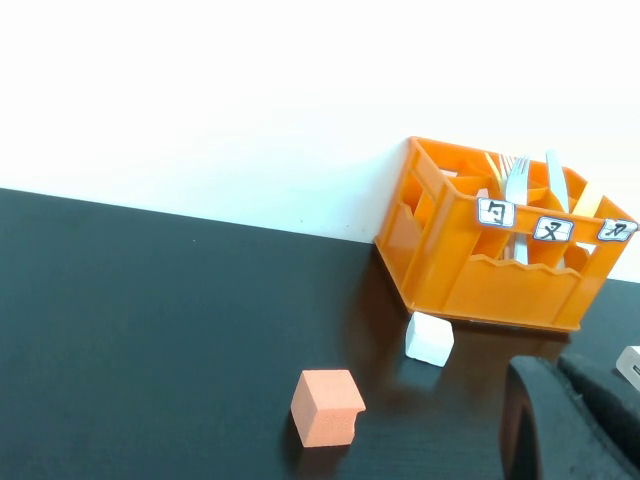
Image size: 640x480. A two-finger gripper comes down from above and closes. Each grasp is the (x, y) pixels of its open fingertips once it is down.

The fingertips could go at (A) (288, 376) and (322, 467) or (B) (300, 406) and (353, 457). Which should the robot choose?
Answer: A

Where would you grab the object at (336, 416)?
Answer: [[283, 419], [359, 415]]

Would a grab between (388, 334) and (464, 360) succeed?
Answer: Yes

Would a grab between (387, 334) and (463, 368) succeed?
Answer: Yes

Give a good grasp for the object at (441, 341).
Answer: [[394, 336], [457, 355]]

